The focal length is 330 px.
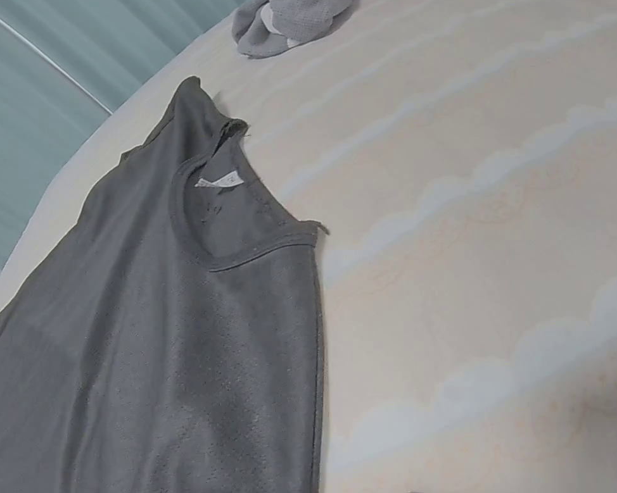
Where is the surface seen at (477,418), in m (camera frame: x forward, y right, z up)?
(0.084, 0.052, -0.047)

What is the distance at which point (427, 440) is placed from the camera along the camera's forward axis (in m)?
0.086

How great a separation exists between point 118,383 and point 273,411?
11.2cm

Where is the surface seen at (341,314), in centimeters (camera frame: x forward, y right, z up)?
(12.9, 1.3, -2.6)

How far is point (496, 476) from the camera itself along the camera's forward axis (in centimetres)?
7.2

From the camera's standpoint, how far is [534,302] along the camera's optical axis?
98 millimetres

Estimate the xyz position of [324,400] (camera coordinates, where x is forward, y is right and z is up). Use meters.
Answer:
(0.109, 0.007, -0.054)

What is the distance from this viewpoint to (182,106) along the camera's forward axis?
34.0cm

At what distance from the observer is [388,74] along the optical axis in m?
0.231

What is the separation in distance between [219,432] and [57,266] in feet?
1.314

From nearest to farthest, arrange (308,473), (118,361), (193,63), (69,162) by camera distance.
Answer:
(308,473)
(118,361)
(193,63)
(69,162)

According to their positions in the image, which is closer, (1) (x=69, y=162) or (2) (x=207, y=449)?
(2) (x=207, y=449)

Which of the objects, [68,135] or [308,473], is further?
[68,135]

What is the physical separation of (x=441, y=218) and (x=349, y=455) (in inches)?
3.87

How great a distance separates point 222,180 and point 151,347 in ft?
0.443

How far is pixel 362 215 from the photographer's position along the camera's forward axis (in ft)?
0.519

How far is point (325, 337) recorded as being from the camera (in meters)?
0.125

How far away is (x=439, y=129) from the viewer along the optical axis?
0.561 feet

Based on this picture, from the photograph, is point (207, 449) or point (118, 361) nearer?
point (207, 449)

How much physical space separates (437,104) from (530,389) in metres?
0.157

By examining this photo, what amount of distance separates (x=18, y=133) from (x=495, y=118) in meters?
2.089

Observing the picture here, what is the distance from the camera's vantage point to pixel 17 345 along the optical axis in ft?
0.991

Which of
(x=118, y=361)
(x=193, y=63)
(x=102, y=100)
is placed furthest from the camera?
(x=102, y=100)
